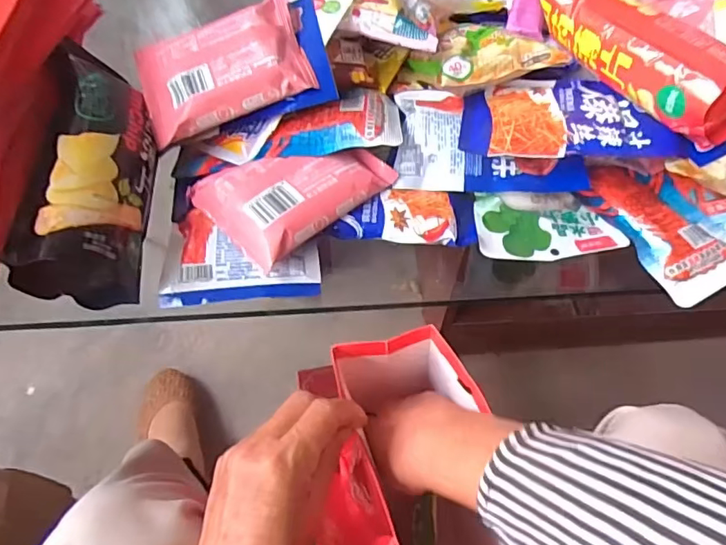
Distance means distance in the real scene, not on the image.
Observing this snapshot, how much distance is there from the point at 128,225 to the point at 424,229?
21.8 centimetres

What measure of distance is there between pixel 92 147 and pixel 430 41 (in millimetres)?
283

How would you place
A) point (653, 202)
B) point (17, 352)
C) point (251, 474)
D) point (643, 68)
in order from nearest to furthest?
point (251, 474) → point (643, 68) → point (653, 202) → point (17, 352)

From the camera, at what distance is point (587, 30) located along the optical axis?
1.400 ft

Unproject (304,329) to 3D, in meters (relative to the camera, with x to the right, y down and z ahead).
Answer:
(-0.095, 0.093, 0.901)

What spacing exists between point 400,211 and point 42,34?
1.013 ft

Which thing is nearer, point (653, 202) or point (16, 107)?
point (16, 107)

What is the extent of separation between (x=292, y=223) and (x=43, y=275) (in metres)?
0.164

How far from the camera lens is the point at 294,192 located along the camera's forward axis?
406 mm

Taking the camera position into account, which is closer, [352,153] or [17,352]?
[352,153]

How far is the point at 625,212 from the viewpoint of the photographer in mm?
427

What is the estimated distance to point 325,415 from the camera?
0.328 metres

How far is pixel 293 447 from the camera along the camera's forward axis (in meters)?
0.309

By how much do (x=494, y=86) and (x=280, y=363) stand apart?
59.4 centimetres

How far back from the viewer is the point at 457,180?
43.8cm

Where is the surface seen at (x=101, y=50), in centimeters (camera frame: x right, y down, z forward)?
(-46.8, -40.1, 95.6)

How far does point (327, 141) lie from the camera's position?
429 mm

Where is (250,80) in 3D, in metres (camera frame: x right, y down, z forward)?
(-0.091, -0.157, 0.427)

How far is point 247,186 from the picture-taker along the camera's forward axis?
16.24 inches

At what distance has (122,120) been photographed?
41.1cm

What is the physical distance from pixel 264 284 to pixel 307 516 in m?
0.161

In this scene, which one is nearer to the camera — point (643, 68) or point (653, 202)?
point (643, 68)

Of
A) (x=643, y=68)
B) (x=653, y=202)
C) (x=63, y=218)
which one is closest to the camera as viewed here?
(x=63, y=218)
